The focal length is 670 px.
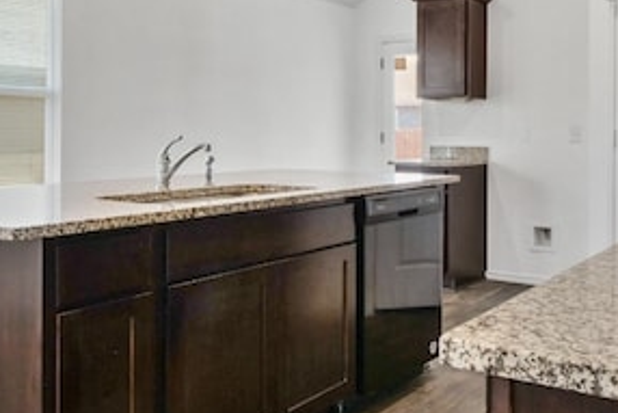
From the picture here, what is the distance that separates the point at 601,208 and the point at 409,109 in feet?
10.8

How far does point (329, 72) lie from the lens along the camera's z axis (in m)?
6.93

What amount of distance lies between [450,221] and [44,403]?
335 cm

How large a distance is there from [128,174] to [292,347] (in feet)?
10.6

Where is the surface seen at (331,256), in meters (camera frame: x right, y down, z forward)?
(0.10, 0.18, 2.64)

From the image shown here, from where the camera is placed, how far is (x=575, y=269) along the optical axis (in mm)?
1060

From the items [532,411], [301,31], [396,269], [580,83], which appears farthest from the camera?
[301,31]

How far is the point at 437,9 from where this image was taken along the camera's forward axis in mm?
4826

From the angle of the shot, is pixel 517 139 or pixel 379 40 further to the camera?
pixel 379 40

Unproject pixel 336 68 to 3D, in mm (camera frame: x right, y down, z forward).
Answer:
(299, -1469, 7002)

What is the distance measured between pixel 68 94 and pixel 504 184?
10.4 feet

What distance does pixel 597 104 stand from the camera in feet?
11.7

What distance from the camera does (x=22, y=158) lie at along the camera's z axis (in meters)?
4.83

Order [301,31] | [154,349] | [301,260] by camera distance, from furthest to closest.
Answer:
1. [301,31]
2. [301,260]
3. [154,349]

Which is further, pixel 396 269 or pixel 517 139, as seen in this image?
pixel 517 139

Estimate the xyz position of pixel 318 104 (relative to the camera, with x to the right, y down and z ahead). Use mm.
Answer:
(120, -1051, 6860)

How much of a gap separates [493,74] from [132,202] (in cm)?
328

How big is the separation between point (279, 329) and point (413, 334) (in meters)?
0.91

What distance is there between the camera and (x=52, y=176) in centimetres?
499

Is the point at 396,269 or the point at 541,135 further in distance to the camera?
the point at 541,135

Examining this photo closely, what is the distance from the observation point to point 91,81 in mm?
5043

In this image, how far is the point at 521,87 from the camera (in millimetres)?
4726

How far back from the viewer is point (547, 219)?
15.3 feet
